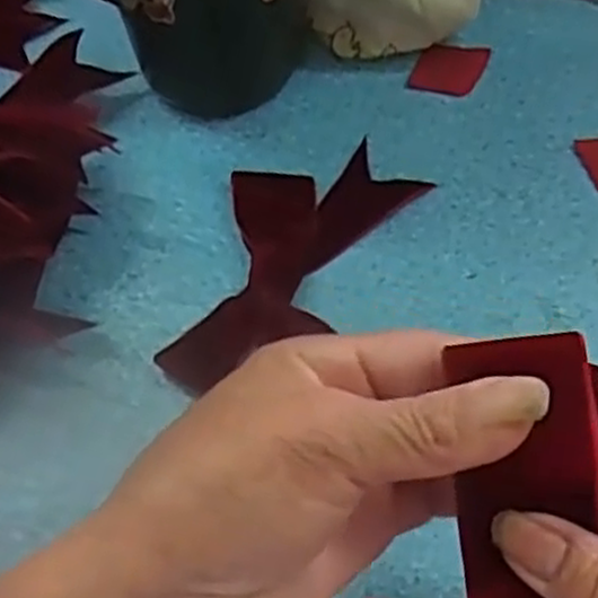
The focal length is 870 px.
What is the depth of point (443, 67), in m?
0.450
